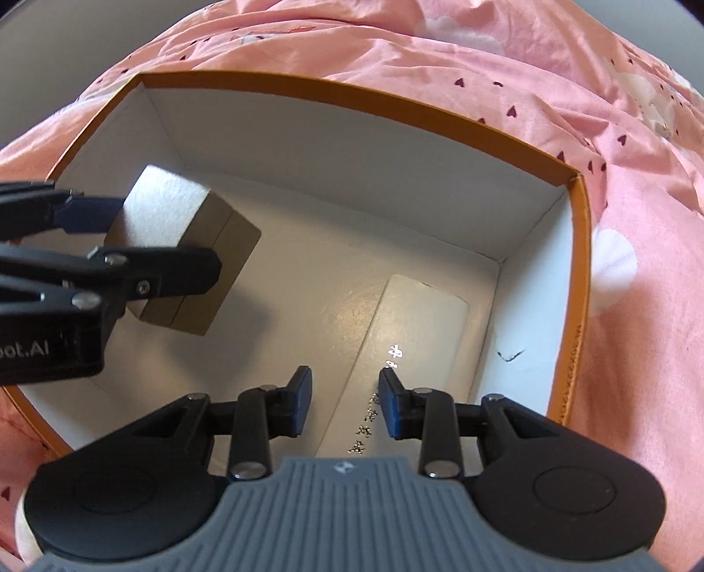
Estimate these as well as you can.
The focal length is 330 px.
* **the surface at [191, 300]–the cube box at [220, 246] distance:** 2.6 cm.
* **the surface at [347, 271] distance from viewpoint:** 23.3 cm.
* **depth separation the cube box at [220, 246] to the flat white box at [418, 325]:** 8.5 cm.
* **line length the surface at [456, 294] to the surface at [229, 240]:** 16.1 cm.
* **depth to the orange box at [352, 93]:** 14.9 cm.
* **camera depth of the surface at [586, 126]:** 24.8 cm.
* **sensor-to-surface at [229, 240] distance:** 13.0 cm.
